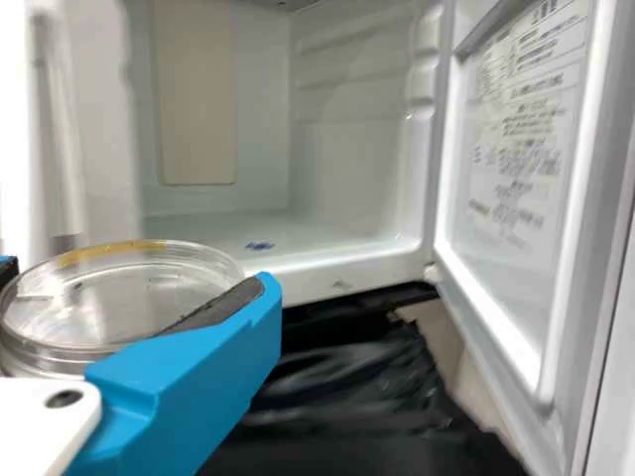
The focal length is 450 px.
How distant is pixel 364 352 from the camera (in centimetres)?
38.5

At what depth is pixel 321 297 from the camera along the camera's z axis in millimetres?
370

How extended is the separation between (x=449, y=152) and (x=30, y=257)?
363 millimetres

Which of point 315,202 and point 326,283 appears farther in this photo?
point 315,202

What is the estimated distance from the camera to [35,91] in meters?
0.282

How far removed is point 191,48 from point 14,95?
309mm

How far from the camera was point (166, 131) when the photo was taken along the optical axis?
557mm

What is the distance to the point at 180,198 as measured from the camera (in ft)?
1.905

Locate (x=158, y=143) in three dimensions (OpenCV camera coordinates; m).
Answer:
(-0.197, -0.117, 0.557)

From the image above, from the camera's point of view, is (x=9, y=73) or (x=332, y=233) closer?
(x=9, y=73)

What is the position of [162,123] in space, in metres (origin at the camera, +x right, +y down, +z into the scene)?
(-0.191, -0.141, 0.553)

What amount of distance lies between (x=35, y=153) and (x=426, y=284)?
1.119ft

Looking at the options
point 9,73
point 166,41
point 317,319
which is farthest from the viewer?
point 166,41

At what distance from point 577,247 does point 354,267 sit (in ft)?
0.718

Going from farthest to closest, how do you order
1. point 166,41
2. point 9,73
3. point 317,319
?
1. point 166,41
2. point 317,319
3. point 9,73

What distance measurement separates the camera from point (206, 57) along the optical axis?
55.9cm

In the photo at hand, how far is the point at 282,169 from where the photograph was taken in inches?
24.77

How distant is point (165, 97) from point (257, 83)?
0.398 feet

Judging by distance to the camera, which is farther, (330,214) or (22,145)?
(330,214)

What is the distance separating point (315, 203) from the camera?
0.577 m

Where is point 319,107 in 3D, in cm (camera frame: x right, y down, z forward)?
(0.4, -16.7, 57.6)

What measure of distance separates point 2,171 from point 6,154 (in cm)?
1.1

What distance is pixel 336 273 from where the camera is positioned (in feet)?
1.226
